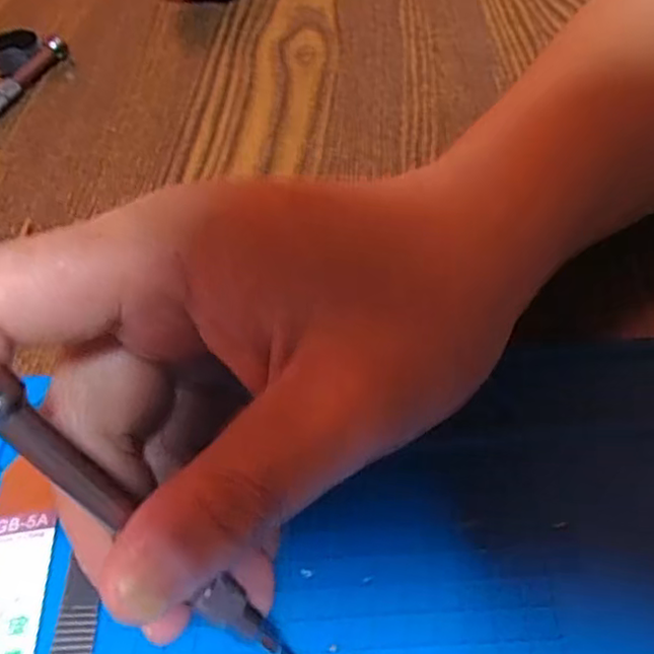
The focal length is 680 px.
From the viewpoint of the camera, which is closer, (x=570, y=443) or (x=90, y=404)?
(x=90, y=404)

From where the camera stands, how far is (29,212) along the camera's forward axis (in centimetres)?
30.3

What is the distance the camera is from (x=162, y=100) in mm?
348

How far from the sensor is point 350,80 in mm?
346

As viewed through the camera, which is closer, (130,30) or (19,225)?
(19,225)

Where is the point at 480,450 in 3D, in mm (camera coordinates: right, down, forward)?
(46, 37, 201)

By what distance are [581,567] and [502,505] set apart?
0.026 meters

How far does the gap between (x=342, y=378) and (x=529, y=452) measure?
8.7cm

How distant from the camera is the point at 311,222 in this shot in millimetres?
143

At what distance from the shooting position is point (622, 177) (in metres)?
0.202

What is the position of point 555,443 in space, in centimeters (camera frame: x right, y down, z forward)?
(6.9, 3.5, 20.0)

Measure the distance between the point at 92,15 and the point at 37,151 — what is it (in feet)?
0.450

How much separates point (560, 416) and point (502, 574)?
5.3 cm

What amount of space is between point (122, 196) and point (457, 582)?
21.9cm

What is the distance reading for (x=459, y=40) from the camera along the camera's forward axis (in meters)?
0.360

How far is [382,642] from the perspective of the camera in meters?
0.174

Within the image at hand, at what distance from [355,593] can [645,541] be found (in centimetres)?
8.1

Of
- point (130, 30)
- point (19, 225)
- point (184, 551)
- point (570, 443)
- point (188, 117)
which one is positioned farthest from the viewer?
point (130, 30)

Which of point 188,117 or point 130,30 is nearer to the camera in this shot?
point 188,117

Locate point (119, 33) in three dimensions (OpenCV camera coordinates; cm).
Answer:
(-12.1, -17.1, 40.2)

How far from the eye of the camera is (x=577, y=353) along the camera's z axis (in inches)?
8.67

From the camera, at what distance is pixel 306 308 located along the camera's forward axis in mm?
139

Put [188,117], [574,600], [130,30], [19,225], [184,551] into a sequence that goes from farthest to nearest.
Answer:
1. [130,30]
2. [188,117]
3. [19,225]
4. [574,600]
5. [184,551]
